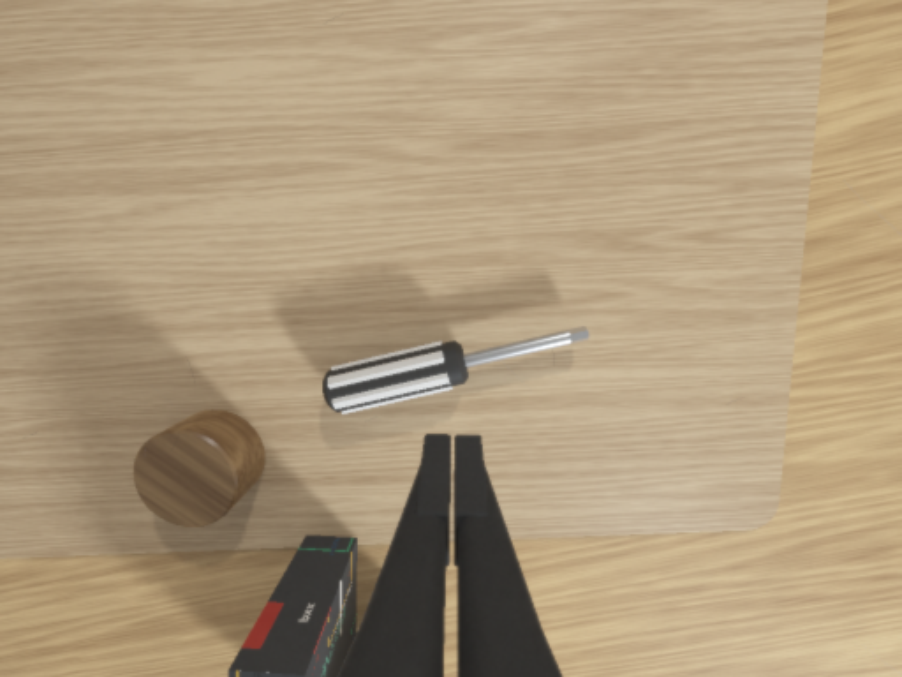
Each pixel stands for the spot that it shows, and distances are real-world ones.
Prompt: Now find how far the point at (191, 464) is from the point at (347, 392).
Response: 90 millimeters

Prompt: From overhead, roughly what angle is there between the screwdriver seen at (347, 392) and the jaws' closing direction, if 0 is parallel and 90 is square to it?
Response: 14 degrees

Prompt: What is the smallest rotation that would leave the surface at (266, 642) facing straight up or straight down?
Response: 90 degrees

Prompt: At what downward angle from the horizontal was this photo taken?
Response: 80 degrees

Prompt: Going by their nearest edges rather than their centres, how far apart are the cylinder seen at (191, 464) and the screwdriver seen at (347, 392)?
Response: 54 millimeters

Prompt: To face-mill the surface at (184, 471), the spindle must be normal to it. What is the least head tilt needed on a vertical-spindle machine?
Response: 0 degrees

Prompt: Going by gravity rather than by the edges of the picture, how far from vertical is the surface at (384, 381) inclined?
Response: 83 degrees

